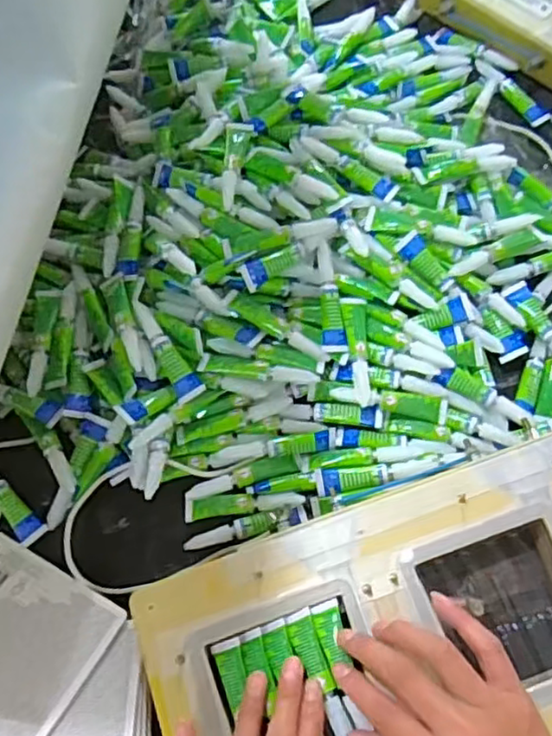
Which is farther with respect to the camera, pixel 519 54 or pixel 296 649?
pixel 519 54

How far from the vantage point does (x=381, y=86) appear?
21.97 inches

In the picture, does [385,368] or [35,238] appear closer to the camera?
[35,238]

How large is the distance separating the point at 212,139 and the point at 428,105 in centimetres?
19.0

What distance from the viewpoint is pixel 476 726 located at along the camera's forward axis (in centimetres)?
31.2

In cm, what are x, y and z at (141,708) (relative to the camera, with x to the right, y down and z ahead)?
(-8.1, 20.7, 39.5)

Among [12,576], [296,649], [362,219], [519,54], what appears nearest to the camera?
[296,649]

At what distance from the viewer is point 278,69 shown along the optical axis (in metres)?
0.556

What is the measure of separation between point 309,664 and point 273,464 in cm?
13.2

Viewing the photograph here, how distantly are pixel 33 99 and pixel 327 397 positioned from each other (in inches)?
10.02

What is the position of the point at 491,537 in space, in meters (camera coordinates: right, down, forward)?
(0.137, 0.107, 0.403)

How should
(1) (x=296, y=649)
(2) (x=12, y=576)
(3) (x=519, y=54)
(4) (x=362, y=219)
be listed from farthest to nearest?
(3) (x=519, y=54) > (4) (x=362, y=219) > (2) (x=12, y=576) > (1) (x=296, y=649)

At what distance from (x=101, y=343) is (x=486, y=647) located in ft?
1.062

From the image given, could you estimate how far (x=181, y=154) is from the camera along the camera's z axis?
538 millimetres

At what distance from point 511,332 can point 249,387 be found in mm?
198

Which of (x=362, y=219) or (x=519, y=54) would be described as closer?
(x=362, y=219)

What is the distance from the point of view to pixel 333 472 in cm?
43.9

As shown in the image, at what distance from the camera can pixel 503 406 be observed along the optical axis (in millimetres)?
447

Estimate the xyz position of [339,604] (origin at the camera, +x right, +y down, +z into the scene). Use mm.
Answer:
(39, 144, 391)

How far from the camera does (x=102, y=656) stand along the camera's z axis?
41.0 cm

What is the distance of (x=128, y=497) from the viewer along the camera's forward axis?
462 mm

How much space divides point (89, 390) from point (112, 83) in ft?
0.946

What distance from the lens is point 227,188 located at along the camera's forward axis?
18.99 inches
